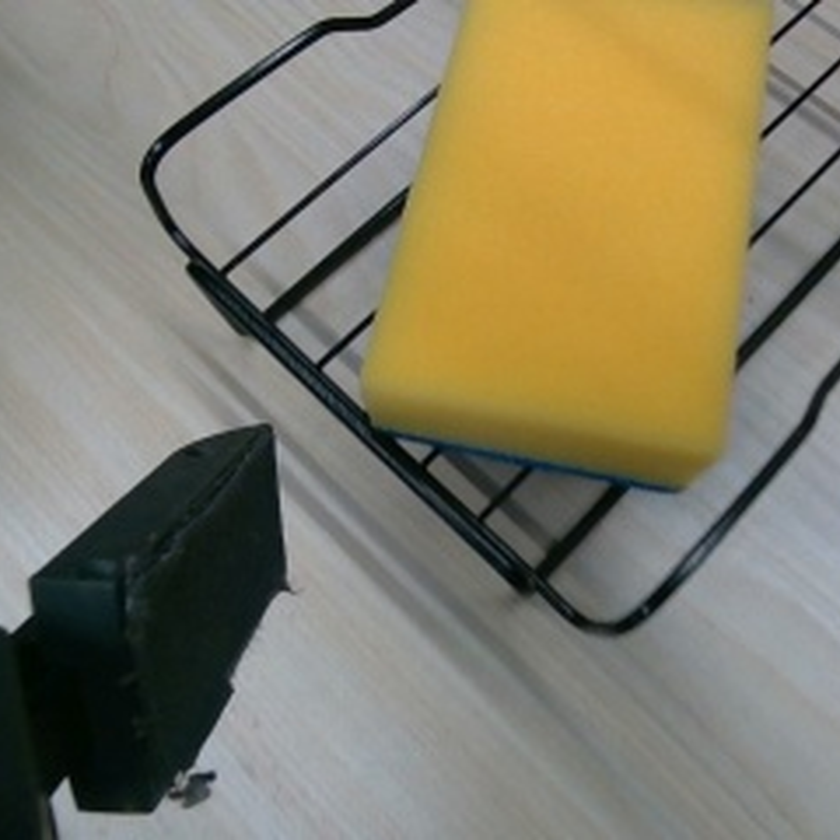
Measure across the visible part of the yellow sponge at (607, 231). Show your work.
Physical size ≈ 6.9 cm
Opposite edges: (406, 208), (743, 247)
Size in pixels = √((743 − 406)² + (247 − 208)²) = 339 px
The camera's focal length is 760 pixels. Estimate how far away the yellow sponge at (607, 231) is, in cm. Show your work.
Depth = focal length × physical size ÷ size in pixels = 760 × 6.9 ÷ 339 = 15.5 cm
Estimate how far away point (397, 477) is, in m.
0.197
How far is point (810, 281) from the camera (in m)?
0.224
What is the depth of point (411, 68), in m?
0.248
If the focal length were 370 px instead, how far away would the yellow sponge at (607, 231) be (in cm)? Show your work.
Depth = focal length × physical size ÷ size in pixels = 370 × 6.9 ÷ 339 = 7.5 cm
